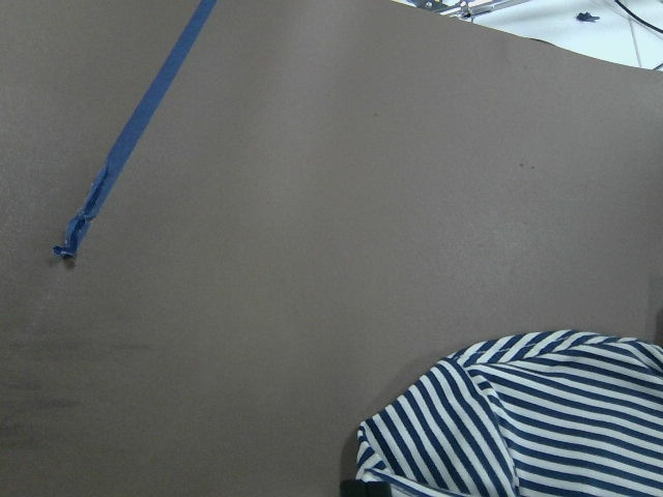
Checking the spot at pixel <152, 153> against the spot at pixel <219, 476>, the one with less depth is the spot at pixel <219, 476>.
The camera sees the spot at pixel <197, 99> at a depth of 0.269 m.
The spot at pixel <306, 40> and the spot at pixel <428, 405> differ in depth, and the closer of them is the spot at pixel <428, 405>.
The depth of the spot at pixel <175, 129> is 0.257 m.
Relative to the camera, the spot at pixel <474, 153> sits at a depth of 0.284 m.
